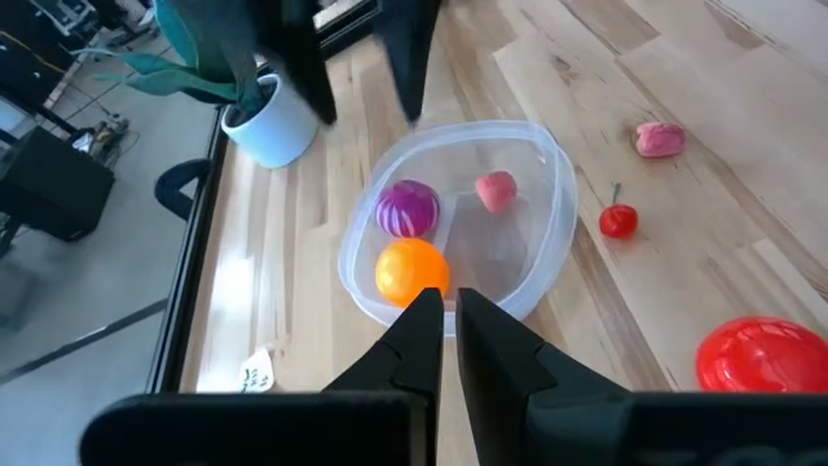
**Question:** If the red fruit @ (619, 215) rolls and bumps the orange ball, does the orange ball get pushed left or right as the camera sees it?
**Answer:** Left.

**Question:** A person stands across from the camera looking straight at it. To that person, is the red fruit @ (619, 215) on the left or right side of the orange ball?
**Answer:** Left.

